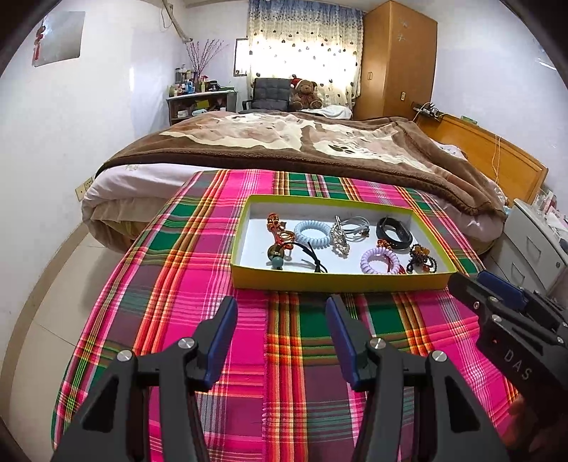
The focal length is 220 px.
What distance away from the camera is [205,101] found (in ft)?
6.583

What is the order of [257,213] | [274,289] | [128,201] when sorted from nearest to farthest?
[274,289] < [257,213] < [128,201]

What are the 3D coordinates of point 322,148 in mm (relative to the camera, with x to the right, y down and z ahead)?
(181, -420, 877)

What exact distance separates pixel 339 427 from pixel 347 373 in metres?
0.104

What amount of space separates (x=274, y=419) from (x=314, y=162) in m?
0.586

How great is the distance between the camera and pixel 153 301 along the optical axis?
0.649 ft

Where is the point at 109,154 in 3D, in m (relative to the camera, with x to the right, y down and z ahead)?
(-1.280, -0.678, 1.153)

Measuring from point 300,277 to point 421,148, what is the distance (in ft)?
4.677

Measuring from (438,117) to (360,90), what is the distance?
107.3 cm

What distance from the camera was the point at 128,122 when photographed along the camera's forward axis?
1.275 m

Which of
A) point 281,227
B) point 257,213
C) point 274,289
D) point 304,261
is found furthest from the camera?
point 257,213

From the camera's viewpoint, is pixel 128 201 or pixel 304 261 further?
pixel 128 201

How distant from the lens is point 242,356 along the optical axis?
0.551ft

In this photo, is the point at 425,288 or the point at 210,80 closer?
the point at 425,288

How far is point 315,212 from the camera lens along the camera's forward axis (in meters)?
0.329

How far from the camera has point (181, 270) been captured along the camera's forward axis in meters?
0.234

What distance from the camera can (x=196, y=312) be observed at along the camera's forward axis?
0.196 m

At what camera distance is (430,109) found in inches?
51.98

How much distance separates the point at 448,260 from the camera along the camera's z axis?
23.2 centimetres

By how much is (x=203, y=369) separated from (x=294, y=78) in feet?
9.249

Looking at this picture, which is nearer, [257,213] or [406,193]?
[257,213]

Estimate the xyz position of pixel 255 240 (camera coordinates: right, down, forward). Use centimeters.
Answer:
(-3.3, -0.6, 28.5)

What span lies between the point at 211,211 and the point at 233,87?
2554 millimetres
